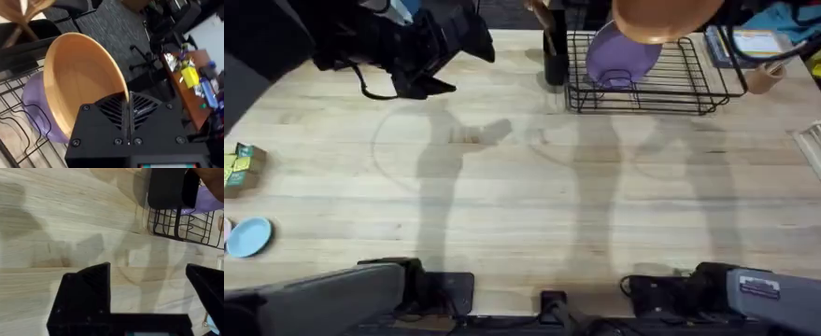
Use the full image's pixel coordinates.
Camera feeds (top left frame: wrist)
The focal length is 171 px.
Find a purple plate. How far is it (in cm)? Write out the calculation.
Position in the image: (37, 114)
Edges: (28, 80), (53, 141)
Span in the image = sqrt((53 - 28)^2 + (141 - 80)^2) = 66 px
Actual span ≈ 15.4 cm
Distance from the camera = focal length * actual span / span in the image = 171 * 15.4 / 66 = 39.9 cm
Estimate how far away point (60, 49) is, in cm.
23.1
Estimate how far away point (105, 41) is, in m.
2.336
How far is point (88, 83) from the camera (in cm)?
23.4
